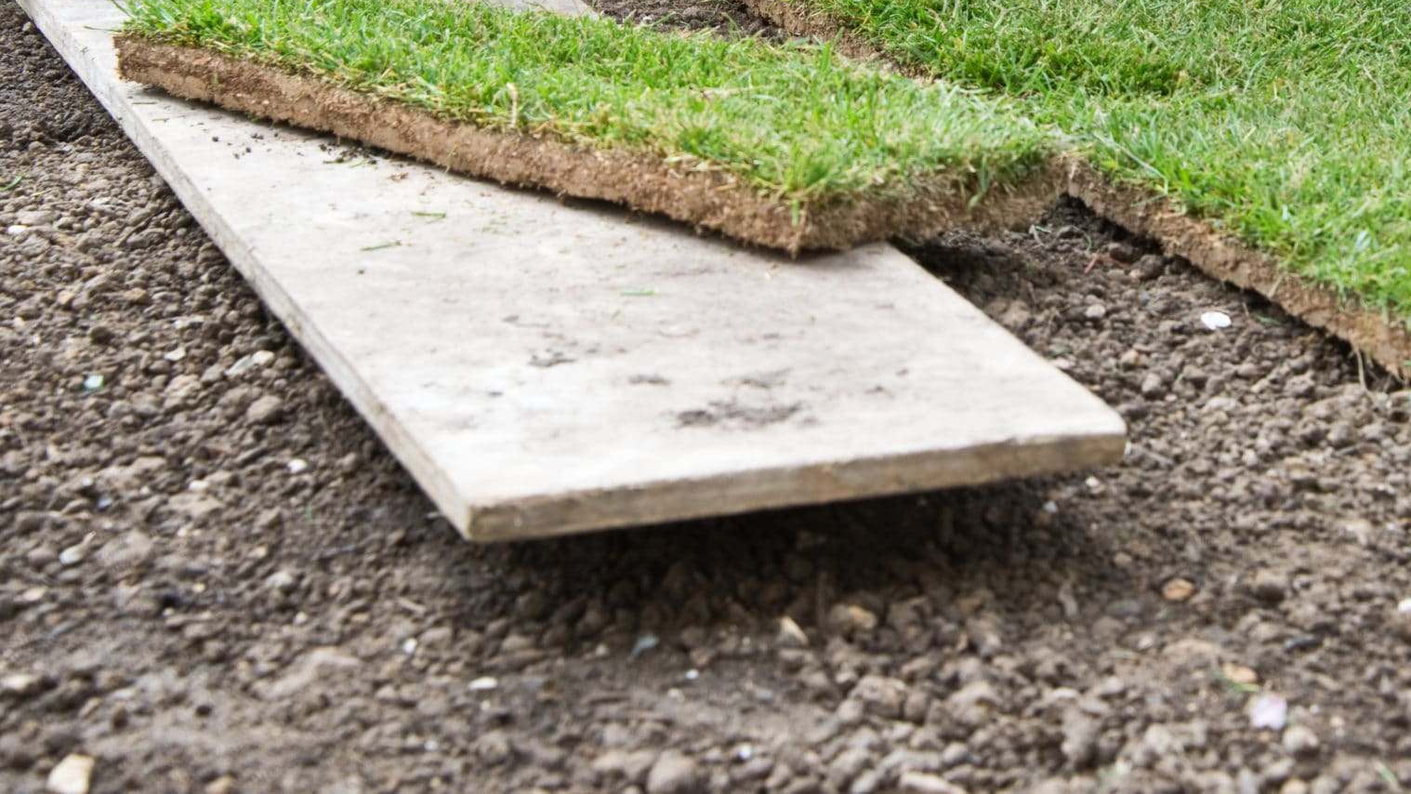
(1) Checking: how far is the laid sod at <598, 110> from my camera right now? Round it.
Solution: Approximately 1.19 m.
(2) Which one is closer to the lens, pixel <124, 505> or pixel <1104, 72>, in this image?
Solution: The nearer one is pixel <124, 505>.
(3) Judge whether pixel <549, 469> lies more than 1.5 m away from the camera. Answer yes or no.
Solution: no
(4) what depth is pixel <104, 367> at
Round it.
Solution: Roughly 1.17 m from the viewpoint.
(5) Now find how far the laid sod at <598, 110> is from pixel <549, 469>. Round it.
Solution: I get 0.22 m.
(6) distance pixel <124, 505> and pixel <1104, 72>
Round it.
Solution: roughly 0.46 m
